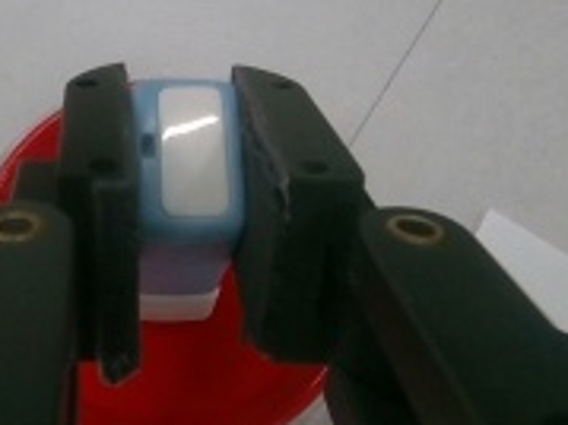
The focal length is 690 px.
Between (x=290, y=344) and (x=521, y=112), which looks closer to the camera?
(x=290, y=344)

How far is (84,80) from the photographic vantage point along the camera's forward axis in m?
0.106

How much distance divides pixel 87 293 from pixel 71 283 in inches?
0.70

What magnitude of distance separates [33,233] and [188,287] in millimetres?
40

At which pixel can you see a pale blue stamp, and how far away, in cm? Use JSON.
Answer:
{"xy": [188, 153], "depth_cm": 10.1}

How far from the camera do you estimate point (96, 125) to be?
0.094 metres

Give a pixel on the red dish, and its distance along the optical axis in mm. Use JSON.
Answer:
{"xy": [179, 398], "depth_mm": 123}

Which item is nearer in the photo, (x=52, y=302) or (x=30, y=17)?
(x=52, y=302)

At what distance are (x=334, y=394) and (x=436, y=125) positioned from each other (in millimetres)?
92

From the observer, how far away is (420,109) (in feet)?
0.553

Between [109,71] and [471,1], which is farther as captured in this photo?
[471,1]

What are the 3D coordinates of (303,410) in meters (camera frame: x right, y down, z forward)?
(0.003, 0.035, 0.126)

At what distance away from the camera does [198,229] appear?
0.098m

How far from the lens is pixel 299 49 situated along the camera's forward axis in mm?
170

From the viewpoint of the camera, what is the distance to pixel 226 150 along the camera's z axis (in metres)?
0.102

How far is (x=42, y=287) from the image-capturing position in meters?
0.065

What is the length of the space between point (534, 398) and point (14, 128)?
125 millimetres

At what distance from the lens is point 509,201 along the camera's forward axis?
0.163 metres

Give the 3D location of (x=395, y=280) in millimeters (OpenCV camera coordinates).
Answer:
(11, 7, 74)
